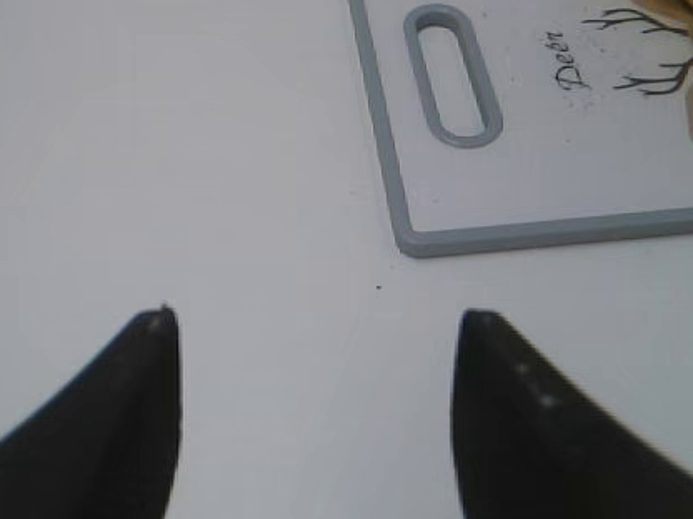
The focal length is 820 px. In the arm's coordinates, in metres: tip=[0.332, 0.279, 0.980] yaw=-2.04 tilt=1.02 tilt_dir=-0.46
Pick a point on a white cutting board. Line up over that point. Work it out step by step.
White cutting board: pixel (590, 162)
Where the gripper would land: below the image
Offset right in the image ≈ 0.139 m
Offset up in the image ≈ 0.207 m
Image right, in the arm's axes = (cos(yaw), sin(yaw)) = (cos(-2.04), sin(-2.04)) = (-0.452, -0.892)
Image up, in the arm's axes = (-sin(yaw), cos(yaw)) = (0.892, -0.452)
Move = offset right × image right + offset up × image up = 0.139 × (-0.452, -0.892) + 0.207 × (0.892, -0.452) = (0.122, -0.218) m
Goal = tip + move = (0.332, 0.279) + (0.122, -0.218) = (0.454, 0.061) m
Distance to move = √(0.122² + (-0.218)²) = 0.250 m
Lined up before the move (within 0.02 m)? 0.250 ≥ 0.02, so no
